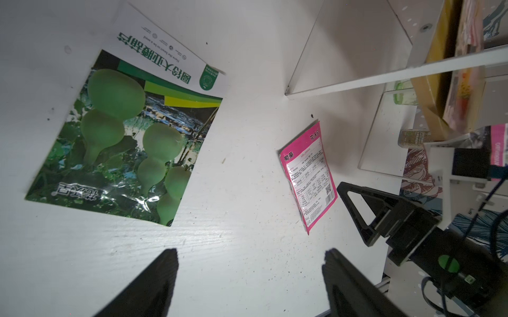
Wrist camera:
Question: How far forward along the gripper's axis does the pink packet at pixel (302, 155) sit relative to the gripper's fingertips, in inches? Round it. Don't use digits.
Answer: Eight inches

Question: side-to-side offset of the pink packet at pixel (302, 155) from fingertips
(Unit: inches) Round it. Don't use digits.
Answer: Right by four inches

